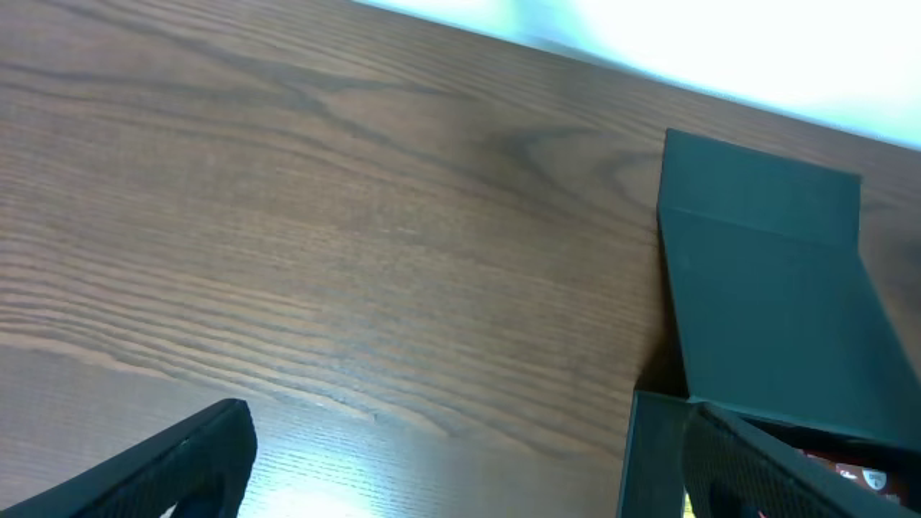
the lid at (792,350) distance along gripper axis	21.9 centimetres
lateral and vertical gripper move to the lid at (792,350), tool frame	right: 25.2 centimetres, down: 14.7 centimetres
